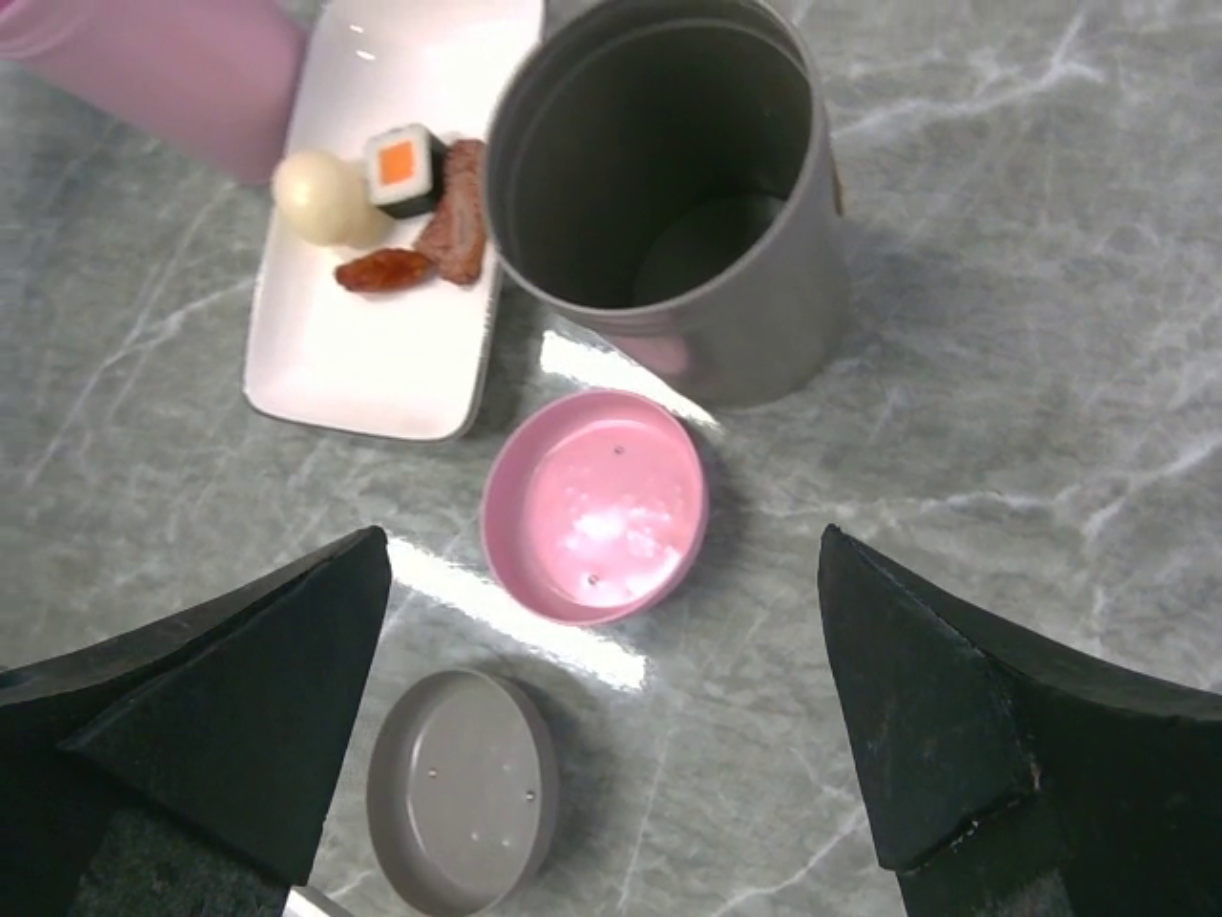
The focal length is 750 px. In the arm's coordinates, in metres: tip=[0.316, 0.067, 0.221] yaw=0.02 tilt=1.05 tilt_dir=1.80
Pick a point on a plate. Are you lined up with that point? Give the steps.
Plate: pixel (388, 363)
Going straight down, the gripper lands at: (772, 553)
Error right in the picture ≈ -0.204 m
Error up in the picture ≈ 0.104 m
Picture right, in the arm's axes = (cos(yaw), sin(yaw)) = (cos(0.02), sin(0.02)) = (1.000, 0.020)
Picture up, in the arm's axes = (-sin(yaw), cos(yaw)) = (-0.020, 1.000)
Move = error right × picture right + error up × picture up = -0.204 × (1.000, 0.020) + 0.104 × (-0.020, 1.000) = (-0.206, 0.100) m
Target = tip + move = (0.316, 0.067) + (-0.206, 0.100) = (0.110, 0.167) m
Length of the move = √((-0.206)² + 0.100²) = 0.229 m
Lined up (within 0.02 m)? 0.229 ≥ 0.02, so no
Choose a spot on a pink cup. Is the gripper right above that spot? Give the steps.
Pink cup: pixel (197, 71)
Going straight down, the gripper lands at: (772, 553)
Error right in the picture ≈ -0.276 m
Error up in the picture ≈ 0.250 m
Picture right, in the arm's axes = (cos(yaw), sin(yaw)) = (cos(0.02), sin(0.02)) = (1.000, 0.020)
Picture up, in the arm's axes = (-sin(yaw), cos(yaw)) = (-0.020, 1.000)
Move = error right × picture right + error up × picture up = -0.276 × (1.000, 0.020) + 0.250 × (-0.020, 1.000) = (-0.281, 0.244) m
Target = tip + move = (0.316, 0.067) + (-0.281, 0.244) = (0.035, 0.311) m
Length of the move = √((-0.281)² + 0.244²) = 0.372 m
Lined up (within 0.02 m)? 0.372 ≥ 0.02, so no
